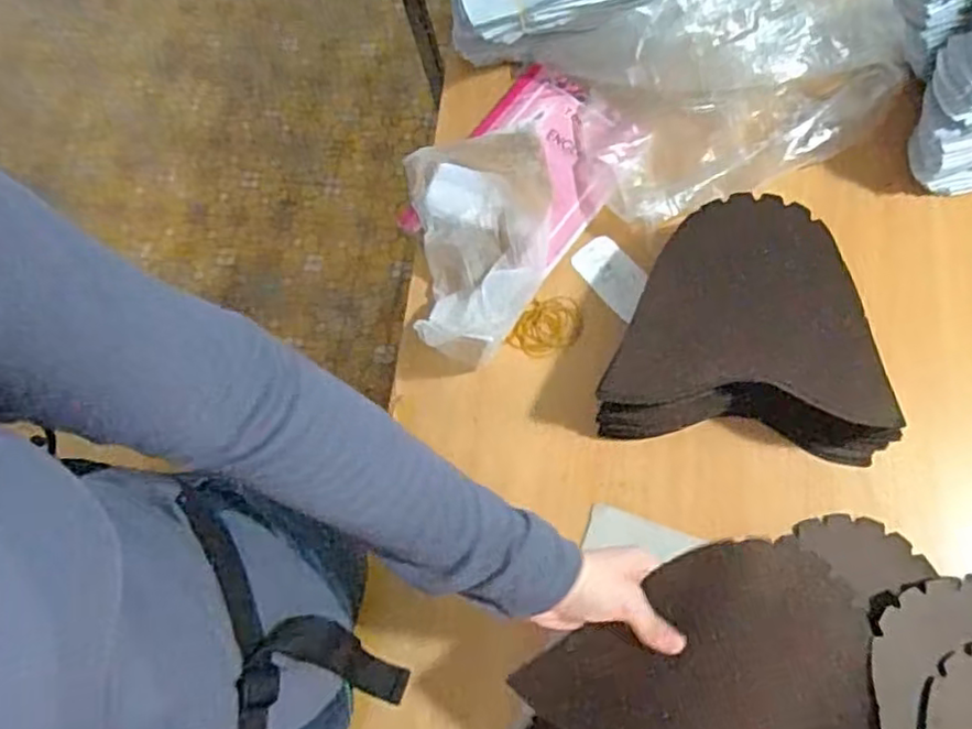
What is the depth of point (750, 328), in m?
0.648
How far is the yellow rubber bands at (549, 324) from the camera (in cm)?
76.0
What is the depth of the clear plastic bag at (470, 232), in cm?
75.0
